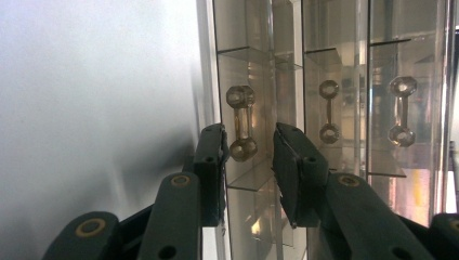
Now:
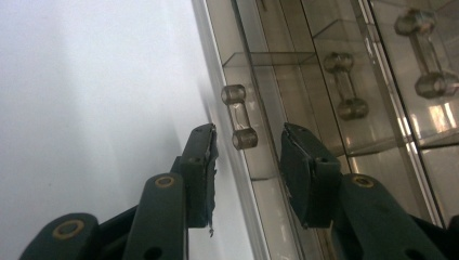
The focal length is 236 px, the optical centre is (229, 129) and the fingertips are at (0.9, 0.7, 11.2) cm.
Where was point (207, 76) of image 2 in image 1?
[199, 60]
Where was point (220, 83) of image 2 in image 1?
[209, 73]
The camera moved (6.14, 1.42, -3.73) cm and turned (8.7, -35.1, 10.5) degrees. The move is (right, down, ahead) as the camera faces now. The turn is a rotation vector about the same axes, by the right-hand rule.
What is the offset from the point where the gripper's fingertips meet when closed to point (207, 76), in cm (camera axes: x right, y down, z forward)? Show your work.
Same point in image 1: (199, 60)
Lens distortion: small
Corrected for the turn = (199, 60) rotated by (-8.7, 35.1, -10.5) degrees = (341, 86)
Parallax in x = 341 - 207 = 134 px
Pixels from centre = 341 - 229 = 112 px
Depth = (focal length · move right - pixels from centre · move ahead) / parallax = (236 · 6.14 - 112 · (-3.73)) / 134 = (1449.04 - (-417.76)) / 134 = 1866.8 / 134 = 13.9 cm
Right of the camera = (x - centre x) · depth / focal length = (207 - 229) · 13.9 / 236 = -1.3 cm
Down from the camera = (y - centre y) · depth / focal length = (76 - 129) · 13.9 / 236 = -3.1 cm
Offset = (right, down, depth) - fingertips = (-1.3, -3.1, 13.9) - (0.9, 0.7, 11.2) = (-2.2, -3.8, 2.7) cm
Would the fingertips close on that exact spot? no
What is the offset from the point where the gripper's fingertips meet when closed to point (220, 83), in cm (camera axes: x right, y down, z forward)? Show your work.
Same point in image 1: (209, 73)
Lens distortion: small
Corrected for the turn = (209, 73) rotated by (-8.7, 35.1, -10.5) degrees = (356, 96)
Parallax in x = 356 - 220 = 136 px
Pixels from centre = 356 - 229 = 127 px
Depth = (focal length · move right - pixels from centre · move ahead) / parallax = (236 · 6.14 - 127 · (-3.73)) / 136 = (1449.04 - (-473.71)) / 136 = 1922.75 / 136 = 14.1 cm
Right of the camera = (x - centre x) · depth / focal length = (220 - 229) · 14.1 / 236 = -0.5 cm
Down from the camera = (y - centre y) · depth / focal length = (83 - 129) · 14.1 / 236 = -2.7 cm
Offset = (right, down, depth) - fingertips = (-0.5, -2.7, 14.1) - (0.9, 0.7, 11.2) = (-1.4, -3.4, 2.9) cm
Would the fingertips close on that exact spot? no
